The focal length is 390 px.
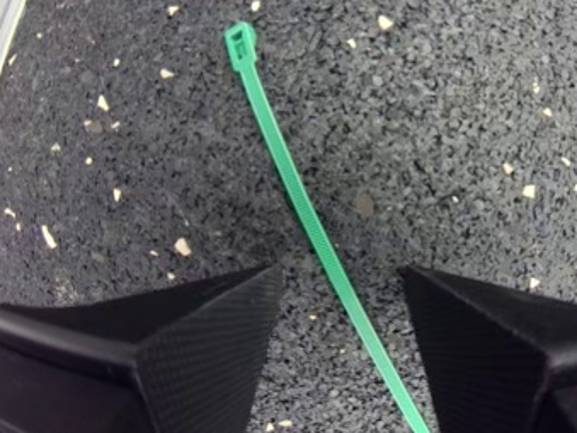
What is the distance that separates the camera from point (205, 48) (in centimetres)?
11.4

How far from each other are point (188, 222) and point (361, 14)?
8.5 cm

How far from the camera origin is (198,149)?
118 mm

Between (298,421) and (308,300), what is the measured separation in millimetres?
48

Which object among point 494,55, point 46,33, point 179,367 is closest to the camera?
point 179,367

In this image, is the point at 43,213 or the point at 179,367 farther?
the point at 43,213

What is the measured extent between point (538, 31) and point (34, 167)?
0.628 ft

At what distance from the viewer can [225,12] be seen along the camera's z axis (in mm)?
112

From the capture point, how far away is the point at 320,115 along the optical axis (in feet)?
0.37

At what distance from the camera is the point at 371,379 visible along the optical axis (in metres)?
0.12

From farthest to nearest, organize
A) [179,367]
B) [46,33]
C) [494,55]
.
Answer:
[46,33]
[494,55]
[179,367]

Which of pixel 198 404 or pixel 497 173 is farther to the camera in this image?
pixel 497 173

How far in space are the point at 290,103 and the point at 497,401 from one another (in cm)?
9.6

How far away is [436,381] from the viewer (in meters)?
0.10

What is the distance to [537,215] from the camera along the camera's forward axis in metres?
0.10

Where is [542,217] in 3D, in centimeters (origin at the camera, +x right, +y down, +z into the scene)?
(8.0, 0.2, 10.5)

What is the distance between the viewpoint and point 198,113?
11.7 cm

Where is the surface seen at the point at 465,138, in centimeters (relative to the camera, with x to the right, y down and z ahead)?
(5.3, -2.3, 10.6)

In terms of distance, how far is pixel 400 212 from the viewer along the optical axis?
0.11 m

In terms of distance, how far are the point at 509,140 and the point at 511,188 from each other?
0.01 meters

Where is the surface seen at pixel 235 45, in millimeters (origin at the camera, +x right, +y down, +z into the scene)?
(-18, -53, 113)

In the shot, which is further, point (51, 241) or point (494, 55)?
point (51, 241)

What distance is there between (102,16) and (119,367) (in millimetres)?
124
